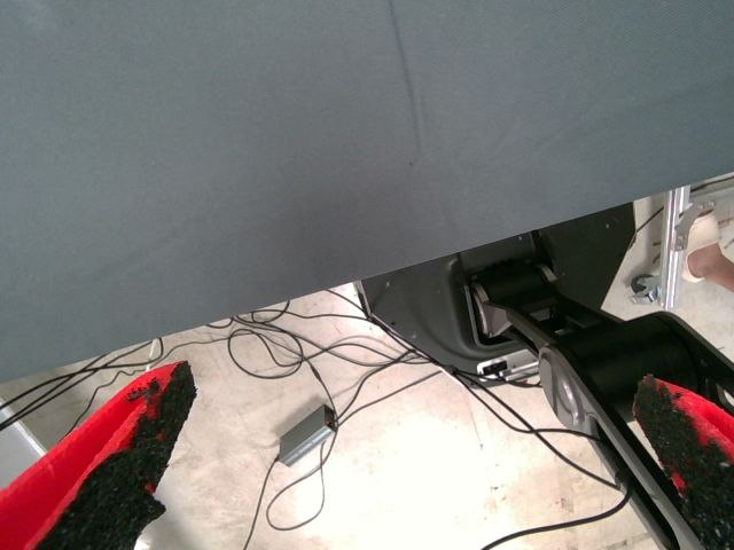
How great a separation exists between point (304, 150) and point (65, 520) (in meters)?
0.23

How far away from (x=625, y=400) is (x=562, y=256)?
48.9 cm

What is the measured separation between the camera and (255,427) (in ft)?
4.33

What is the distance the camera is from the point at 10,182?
248 millimetres

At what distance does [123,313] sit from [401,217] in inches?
7.65

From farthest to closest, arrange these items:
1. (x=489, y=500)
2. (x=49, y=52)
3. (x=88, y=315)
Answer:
1. (x=489, y=500)
2. (x=88, y=315)
3. (x=49, y=52)

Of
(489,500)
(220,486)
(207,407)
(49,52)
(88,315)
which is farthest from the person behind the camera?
(489,500)

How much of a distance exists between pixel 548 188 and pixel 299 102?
17.0cm

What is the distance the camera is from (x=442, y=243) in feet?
1.00

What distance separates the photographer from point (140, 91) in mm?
236

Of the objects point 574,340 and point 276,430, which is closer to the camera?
point 574,340

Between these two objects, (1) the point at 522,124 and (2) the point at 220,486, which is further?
(2) the point at 220,486

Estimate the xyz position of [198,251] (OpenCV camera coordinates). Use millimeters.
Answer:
(-111, -19, 282)

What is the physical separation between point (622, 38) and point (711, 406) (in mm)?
257

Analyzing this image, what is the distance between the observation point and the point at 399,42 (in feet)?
0.80

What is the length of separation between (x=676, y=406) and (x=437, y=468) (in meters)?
1.55

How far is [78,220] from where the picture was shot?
262 millimetres

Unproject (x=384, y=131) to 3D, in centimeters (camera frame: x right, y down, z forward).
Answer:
(0.6, -8.9, 26.5)

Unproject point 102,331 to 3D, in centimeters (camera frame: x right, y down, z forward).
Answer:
(-18.2, 3.4, 29.7)

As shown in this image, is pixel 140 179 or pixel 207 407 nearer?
pixel 140 179

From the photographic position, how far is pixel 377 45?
0.24 m

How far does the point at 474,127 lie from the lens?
272 millimetres

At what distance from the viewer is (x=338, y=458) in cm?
141.9
